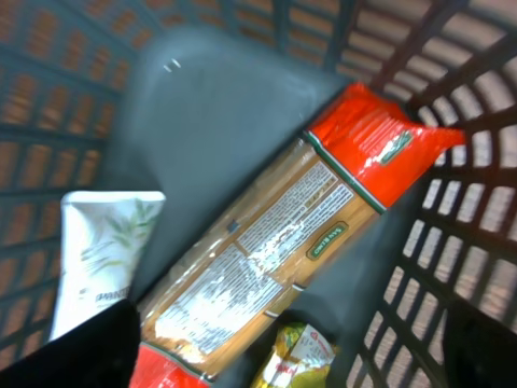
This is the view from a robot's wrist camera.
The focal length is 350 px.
1. Tell me how to nudge the arm so it's aiming right at the grey basket near <103, 95>. (in cm) Leave out the unit. Count right and up as positive.
(-12.3, 2.9)
2. What lateral offset do the fingertips have to make up to be aligned with the white tube near <108, 217> in cm? Leave out the unit. Count right as positive.
-11.6
3. Would you need to slide right to line up with the packet near <343, 172>? (Y/N)
Y
4. What's the remaining forward stroke to the packet near <343, 172> in cm? Leave out the unit.
13.1
